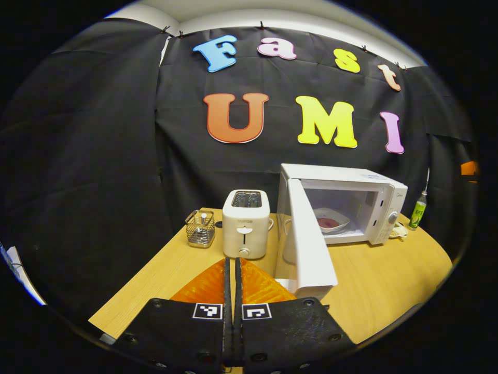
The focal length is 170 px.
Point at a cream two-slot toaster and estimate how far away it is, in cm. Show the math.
Pixel: (245, 223)
Edge pixels: (222, 224), (269, 224)
Span in the image = 269 - 222 = 47 px
Real span ≈ 10.9 cm
Distance = focal length × real span / span in the image = 170 × 10.9 / 47 = 39.4 cm
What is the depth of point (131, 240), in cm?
62.8
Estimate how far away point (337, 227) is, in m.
0.44
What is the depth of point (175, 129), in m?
0.70
